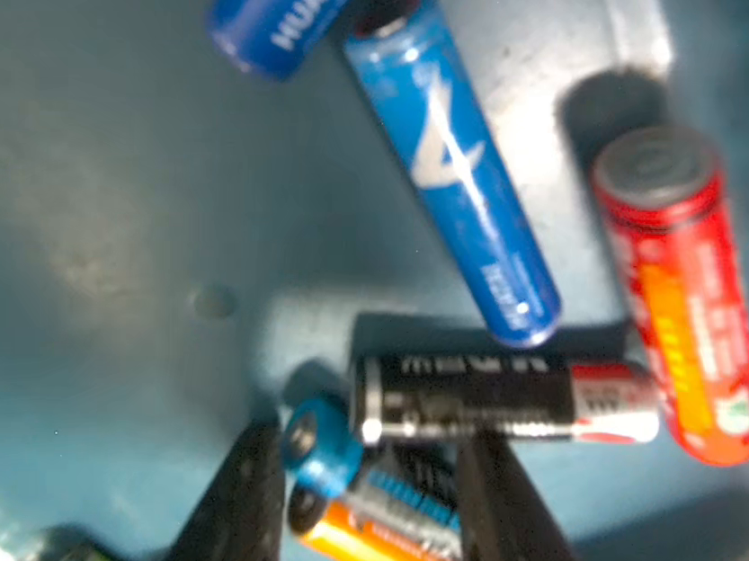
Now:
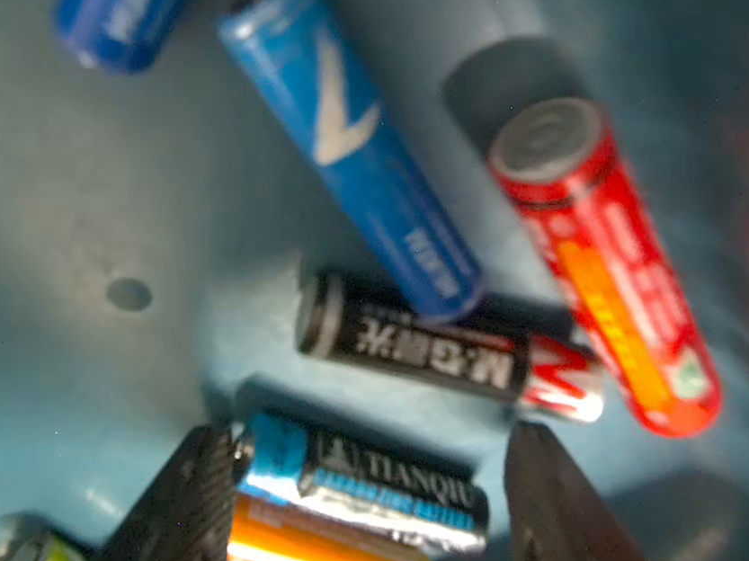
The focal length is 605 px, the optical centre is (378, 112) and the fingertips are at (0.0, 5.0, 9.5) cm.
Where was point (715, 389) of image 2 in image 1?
out of view
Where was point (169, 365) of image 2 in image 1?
[233, 378]
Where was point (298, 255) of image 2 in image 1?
[379, 271]
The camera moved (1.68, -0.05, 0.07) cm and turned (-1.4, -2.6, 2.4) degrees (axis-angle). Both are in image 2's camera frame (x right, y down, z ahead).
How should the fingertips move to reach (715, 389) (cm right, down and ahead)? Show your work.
Match in image 1: out of view, so can't triangulate
Estimated depth ≈ 8.2 cm
Right of the camera ≈ 4.6 cm
Down from the camera ≈ 3.6 cm
From the fingertips = (right, down, depth) − fingertips = (4.6, 3.6, 8.2) − (0.0, 5.0, 9.5) = (4.6, -1.4, -1.3) cm
Would closing now pinch that exact spot? no
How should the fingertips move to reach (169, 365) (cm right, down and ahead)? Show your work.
Match in image 1: (233, 378)
Lens distortion: small
With the camera's turn undone = (233, 378) rotated by (1.4, 2.6, -2.4) degrees = (274, 363)
Disparity in x = 274 − 169 = 105 px
Pixels from centre = 274 − 378 = -104 px
Depth = (focal length × move right − pixels from centre × move ahead) / disparity = (605 × 1.68 − (-104) × 0.07) / 105 = (1016.4 − (-7.28)) / 105 = 1023.68 / 105 = 9.7 cm
Right of the camera ≈ -3.4 cm
Down from the camera ≈ 3.8 cm
From the fingertips = (right, down, depth) − fingertips = (-3.4, 3.8, 9.7) − (0.0, 5.0, 9.5) = (-3.4, -1.2, 0.2) cm
Would closing now pinch that exact spot? maybe
